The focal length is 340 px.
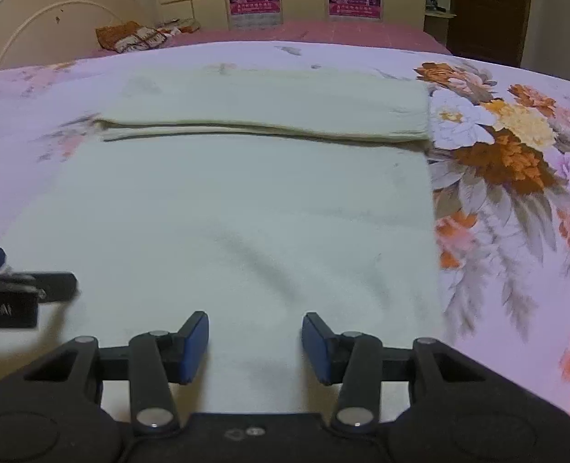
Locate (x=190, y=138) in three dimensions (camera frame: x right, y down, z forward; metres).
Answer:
(-0.095, -0.096, 0.327)

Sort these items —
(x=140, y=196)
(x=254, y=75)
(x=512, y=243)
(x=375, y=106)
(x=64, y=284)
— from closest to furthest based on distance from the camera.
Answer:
1. (x=64, y=284)
2. (x=512, y=243)
3. (x=140, y=196)
4. (x=375, y=106)
5. (x=254, y=75)

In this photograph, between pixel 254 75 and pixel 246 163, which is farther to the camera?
pixel 254 75

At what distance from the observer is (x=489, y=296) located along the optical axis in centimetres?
18.9

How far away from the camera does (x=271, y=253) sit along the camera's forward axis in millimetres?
214

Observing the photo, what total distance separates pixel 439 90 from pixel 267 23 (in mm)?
2338

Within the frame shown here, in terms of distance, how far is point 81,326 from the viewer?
0.16 meters

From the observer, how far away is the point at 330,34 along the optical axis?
150.7 centimetres

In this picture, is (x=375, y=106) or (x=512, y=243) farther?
(x=375, y=106)

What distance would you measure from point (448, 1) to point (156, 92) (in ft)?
9.96

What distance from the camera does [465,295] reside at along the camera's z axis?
0.19 m

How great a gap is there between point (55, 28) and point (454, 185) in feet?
6.22

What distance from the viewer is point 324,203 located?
0.814ft

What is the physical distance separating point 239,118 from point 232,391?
26.0cm

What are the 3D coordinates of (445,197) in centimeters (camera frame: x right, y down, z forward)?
(13.2, -2.8, 25.6)

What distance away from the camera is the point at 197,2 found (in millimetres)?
2150

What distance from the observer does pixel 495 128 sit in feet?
1.10

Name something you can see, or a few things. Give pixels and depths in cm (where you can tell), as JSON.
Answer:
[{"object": "cream arched headboard", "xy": [50, 12], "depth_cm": 113.4}, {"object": "doubled band", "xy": [265, 103]}, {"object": "lilac floral sheet", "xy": [516, 167], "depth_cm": 28.2}, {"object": "orange patterned cushion", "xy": [128, 37], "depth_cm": 163.6}, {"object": "pale cream garment", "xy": [219, 222], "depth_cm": 23.5}]
